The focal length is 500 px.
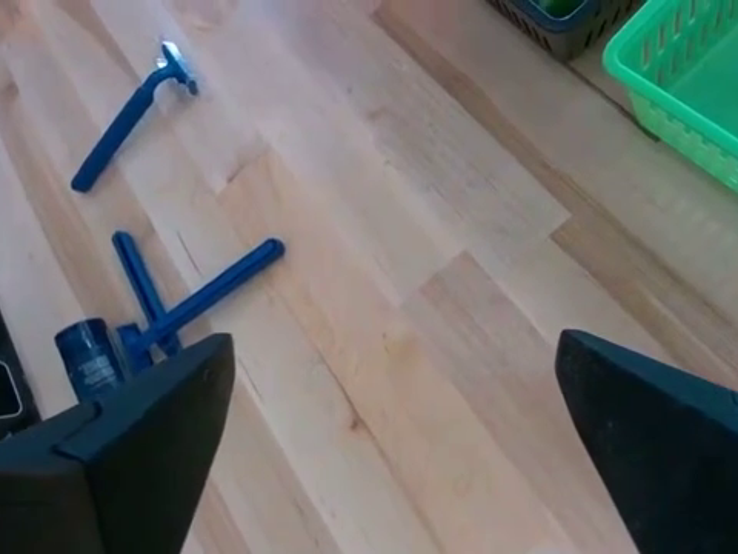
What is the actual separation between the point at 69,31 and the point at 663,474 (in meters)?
0.451

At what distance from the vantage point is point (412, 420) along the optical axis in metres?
0.228

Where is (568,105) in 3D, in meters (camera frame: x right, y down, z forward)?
(0.089, -0.076, 0.224)

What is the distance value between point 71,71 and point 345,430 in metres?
0.328

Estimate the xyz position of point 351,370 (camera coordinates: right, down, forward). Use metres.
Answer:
(-0.009, 0.045, 0.242)

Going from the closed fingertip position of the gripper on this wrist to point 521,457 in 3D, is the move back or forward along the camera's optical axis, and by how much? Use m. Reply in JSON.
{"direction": "forward", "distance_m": 0.099}

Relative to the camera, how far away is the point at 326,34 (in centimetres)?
27.9

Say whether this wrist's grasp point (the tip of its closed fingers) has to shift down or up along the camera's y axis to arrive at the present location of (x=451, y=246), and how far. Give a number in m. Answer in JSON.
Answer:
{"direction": "up", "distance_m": 0.032}

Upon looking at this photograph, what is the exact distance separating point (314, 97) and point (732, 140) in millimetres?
196

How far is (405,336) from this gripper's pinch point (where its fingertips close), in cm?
12.6

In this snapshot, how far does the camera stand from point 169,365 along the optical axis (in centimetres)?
8.6

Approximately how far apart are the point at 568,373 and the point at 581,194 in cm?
13.4

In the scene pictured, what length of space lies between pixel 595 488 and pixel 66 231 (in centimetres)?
34.4

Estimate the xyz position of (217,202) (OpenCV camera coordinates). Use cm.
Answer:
(-8.8, -4.3, 28.9)

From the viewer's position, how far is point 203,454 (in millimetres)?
89

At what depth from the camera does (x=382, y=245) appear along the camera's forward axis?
0.247 m

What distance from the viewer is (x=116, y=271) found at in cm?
31.1

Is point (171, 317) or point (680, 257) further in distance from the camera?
point (171, 317)

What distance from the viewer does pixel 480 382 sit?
0.720ft

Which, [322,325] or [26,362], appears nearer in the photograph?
[322,325]

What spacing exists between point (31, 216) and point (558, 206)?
1.152 ft

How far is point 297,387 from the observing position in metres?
0.252

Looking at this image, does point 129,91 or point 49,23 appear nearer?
point 129,91

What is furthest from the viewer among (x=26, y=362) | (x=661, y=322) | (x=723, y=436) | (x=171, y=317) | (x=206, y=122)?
(x=26, y=362)

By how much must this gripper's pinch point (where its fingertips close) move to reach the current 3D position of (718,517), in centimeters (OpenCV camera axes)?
(3.9, 1.4, -4.1)

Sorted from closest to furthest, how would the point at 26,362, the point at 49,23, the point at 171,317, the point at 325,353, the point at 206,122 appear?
the point at 325,353 → the point at 171,317 → the point at 206,122 → the point at 26,362 → the point at 49,23

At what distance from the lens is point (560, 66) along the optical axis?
0.747 ft
